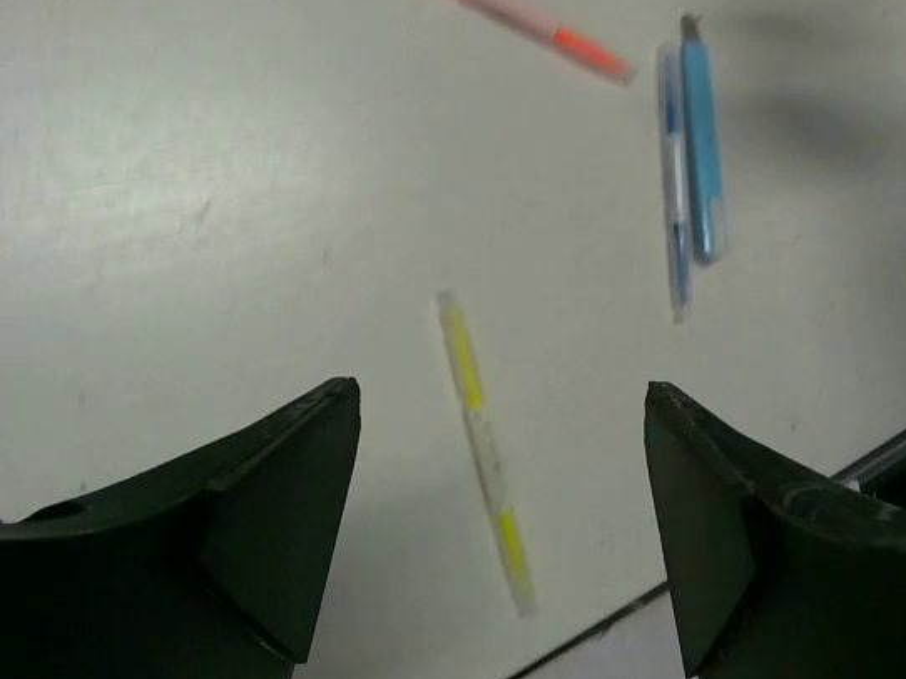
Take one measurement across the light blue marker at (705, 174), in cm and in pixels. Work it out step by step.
Real span ≈ 14.5 cm
Edges: (695, 16), (711, 262)
Apparent span = √((711 - 695)² + (262 - 16)²) = 247 px
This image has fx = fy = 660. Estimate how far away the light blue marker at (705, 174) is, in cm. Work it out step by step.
Depth = focal length × real span / apparent span = 660 × 14.5 / 247 = 38.7 cm
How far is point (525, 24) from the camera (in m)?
0.318
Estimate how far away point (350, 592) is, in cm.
26.1
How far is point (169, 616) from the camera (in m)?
0.072
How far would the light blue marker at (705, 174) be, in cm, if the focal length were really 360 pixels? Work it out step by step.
Depth = focal length × real span / apparent span = 360 × 14.5 / 247 = 21.1 cm
